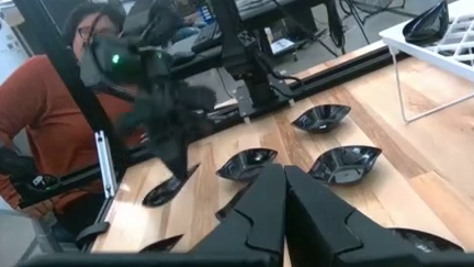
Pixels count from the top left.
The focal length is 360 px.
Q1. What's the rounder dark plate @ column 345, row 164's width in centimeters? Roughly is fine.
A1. 9 cm

